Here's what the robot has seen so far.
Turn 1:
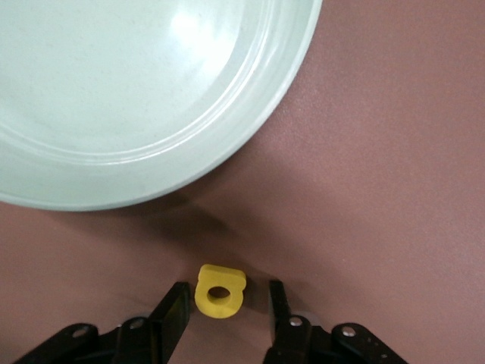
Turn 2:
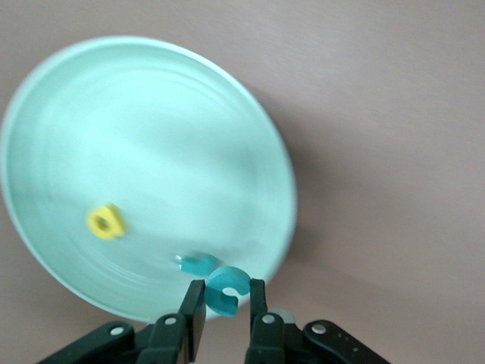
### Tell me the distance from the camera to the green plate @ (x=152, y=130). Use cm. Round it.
20cm

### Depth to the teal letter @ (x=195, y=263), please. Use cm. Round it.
22cm

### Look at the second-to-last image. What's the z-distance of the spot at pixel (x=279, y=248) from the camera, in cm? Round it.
15cm

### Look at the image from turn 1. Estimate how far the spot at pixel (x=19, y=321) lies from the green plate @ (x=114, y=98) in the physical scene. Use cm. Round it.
13cm

